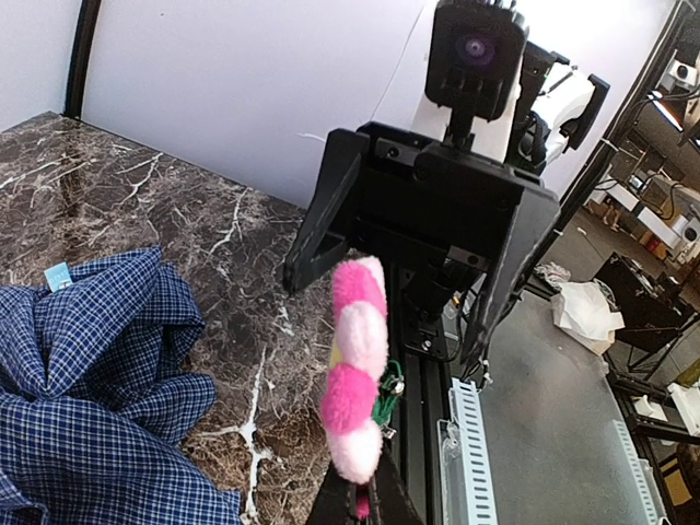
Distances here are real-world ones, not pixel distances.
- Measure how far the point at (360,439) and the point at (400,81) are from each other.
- approx. 59.7 cm
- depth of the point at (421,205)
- approx. 18.8 cm
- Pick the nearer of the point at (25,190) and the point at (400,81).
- the point at (25,190)
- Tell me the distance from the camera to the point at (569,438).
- approx. 44.1 cm
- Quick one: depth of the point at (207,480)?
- approx. 20.1 cm
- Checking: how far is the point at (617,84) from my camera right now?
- approx. 50.3 cm
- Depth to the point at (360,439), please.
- approx. 7.3 cm
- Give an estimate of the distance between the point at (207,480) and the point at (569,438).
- approx. 49.7 cm
